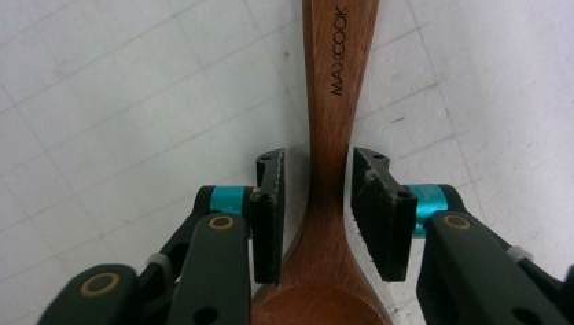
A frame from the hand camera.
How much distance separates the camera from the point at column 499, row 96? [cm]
10.2 centimeters
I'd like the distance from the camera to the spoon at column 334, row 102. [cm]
9.3 centimeters
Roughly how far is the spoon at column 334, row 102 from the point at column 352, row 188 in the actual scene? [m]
0.028 meters
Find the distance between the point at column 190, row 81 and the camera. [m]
0.107 meters
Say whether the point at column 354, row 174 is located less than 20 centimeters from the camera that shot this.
yes
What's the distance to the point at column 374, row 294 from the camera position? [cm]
10.1 centimeters
